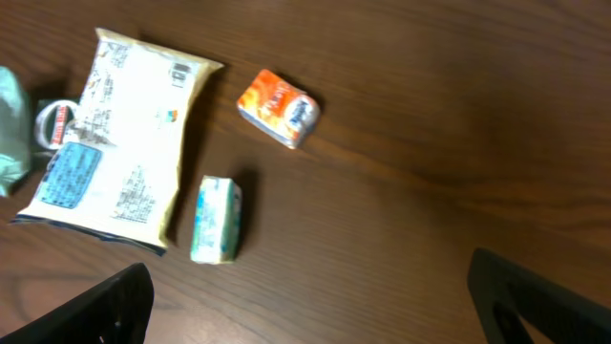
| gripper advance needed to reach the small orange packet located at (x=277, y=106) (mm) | 230 |
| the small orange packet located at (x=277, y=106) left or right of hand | left |
